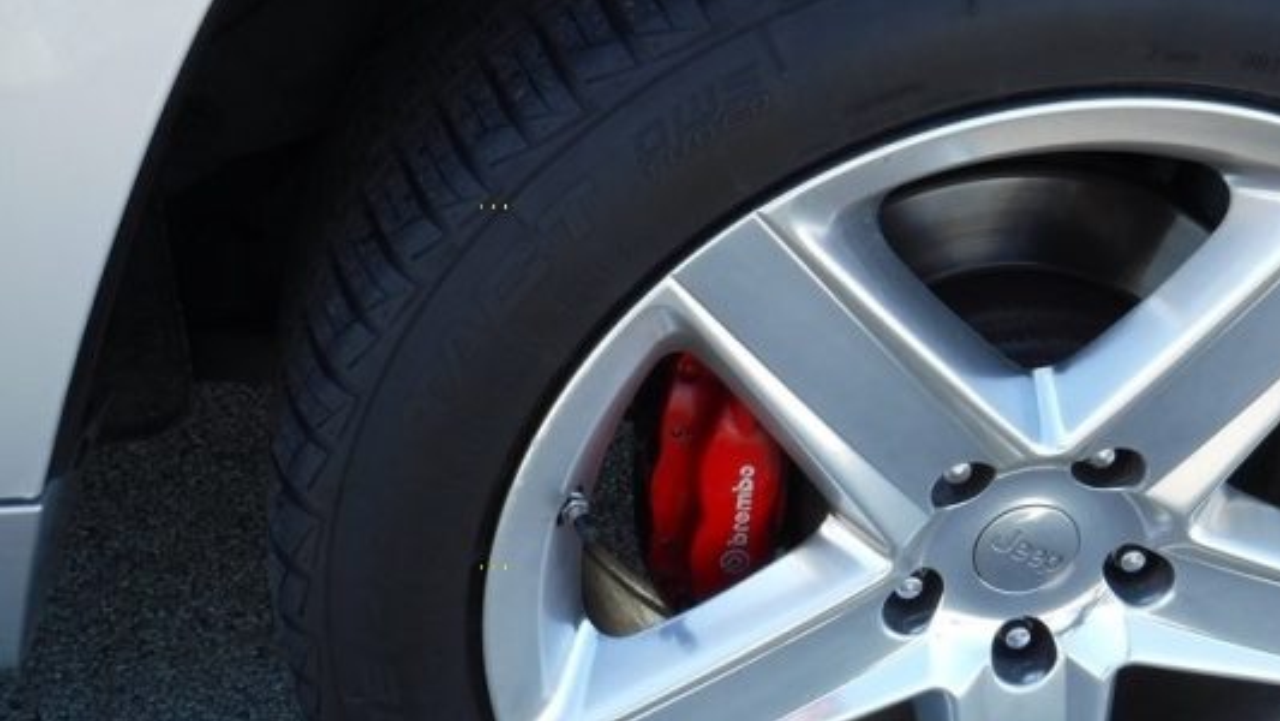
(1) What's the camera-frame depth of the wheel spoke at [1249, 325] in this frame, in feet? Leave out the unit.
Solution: 4.6
